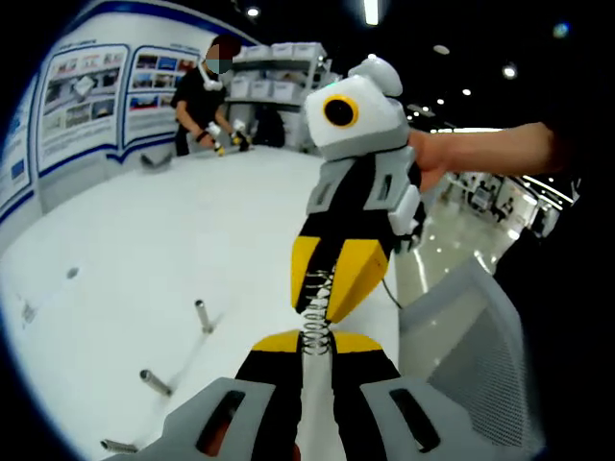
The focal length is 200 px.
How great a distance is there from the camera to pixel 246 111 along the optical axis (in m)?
2.688

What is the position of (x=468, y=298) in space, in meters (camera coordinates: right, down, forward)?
(0.230, 0.092, 0.221)

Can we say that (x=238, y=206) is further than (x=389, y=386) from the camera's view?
Yes

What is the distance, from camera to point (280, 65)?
1.875 m

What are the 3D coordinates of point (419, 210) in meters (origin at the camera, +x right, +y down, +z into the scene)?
(0.560, -0.125, 0.940)

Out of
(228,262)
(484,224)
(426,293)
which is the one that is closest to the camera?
(426,293)

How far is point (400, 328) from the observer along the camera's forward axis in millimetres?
300

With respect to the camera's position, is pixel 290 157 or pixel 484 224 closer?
pixel 290 157

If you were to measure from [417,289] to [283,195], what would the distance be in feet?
4.944

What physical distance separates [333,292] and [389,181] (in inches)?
3.34

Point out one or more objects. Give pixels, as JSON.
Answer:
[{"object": "small metal spring", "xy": [314, 311]}]

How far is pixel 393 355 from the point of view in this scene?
0.242 meters

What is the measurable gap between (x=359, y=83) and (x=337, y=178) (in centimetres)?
7.8

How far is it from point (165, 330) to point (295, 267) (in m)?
0.230

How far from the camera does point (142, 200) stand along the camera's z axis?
0.480 meters

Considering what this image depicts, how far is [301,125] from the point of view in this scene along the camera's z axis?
7.127 feet

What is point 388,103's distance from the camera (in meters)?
0.116

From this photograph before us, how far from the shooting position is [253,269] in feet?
1.158
